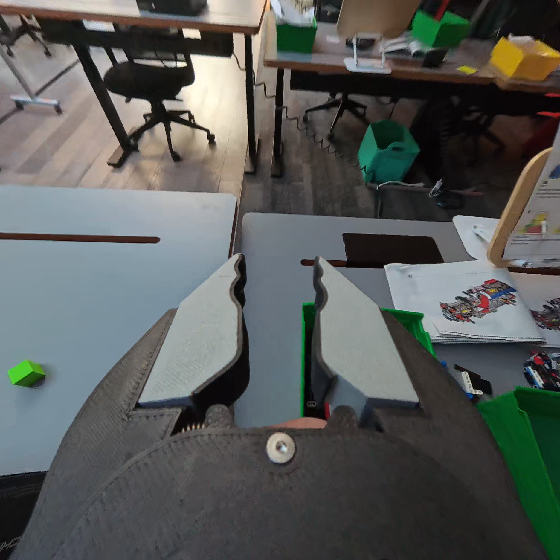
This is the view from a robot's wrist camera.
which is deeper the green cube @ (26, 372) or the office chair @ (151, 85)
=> the office chair
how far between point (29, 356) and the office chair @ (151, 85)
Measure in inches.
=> 76.7 inches
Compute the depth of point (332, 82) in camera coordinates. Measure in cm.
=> 134.6 centimetres
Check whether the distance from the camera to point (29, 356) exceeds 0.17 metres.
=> yep
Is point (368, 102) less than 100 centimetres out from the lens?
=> nope
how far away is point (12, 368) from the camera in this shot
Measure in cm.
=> 34.7 centimetres
